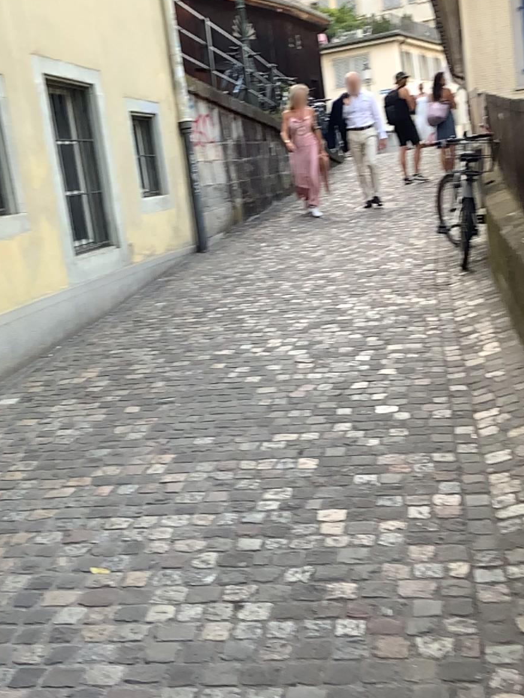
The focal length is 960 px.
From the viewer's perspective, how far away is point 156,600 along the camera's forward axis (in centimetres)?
295

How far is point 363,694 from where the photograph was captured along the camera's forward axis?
238 cm

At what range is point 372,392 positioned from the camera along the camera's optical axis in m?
4.65

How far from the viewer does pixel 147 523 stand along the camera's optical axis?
3494mm

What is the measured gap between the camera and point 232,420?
451 cm

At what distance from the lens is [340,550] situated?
3123 mm

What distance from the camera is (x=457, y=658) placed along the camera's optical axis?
8.08 ft

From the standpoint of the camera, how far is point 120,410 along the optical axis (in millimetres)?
4859

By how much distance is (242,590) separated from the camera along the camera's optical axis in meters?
2.94

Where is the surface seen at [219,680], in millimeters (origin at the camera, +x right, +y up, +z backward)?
(-107, -849, -2510)
